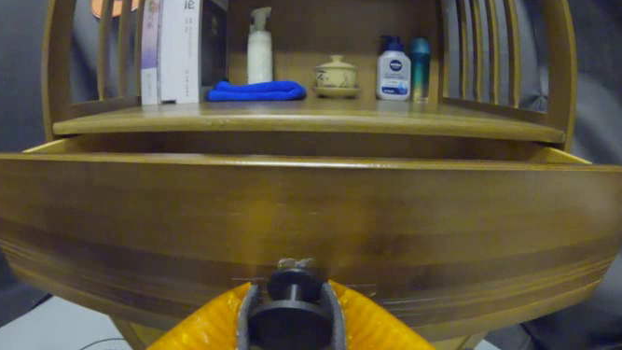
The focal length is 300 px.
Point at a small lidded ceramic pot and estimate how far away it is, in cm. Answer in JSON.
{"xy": [335, 76], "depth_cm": 47.5}
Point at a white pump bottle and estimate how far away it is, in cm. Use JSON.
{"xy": [259, 47], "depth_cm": 49.8}
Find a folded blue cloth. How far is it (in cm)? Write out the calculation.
Pixel: (255, 91)
Edge pixels: (207, 92), (306, 90)
Apparent size = sqrt((306 - 207)**2 + (92 - 90)**2) = 99 px
Actual size ~ 14.7 cm
Distance from the camera = focal length * actual size / apparent size = 300 * 14.7 / 99 = 44.5 cm
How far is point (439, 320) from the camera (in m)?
0.15
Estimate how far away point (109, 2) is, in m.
0.29
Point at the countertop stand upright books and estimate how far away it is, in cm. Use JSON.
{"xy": [184, 33], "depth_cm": 38.2}
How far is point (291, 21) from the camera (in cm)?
51.9
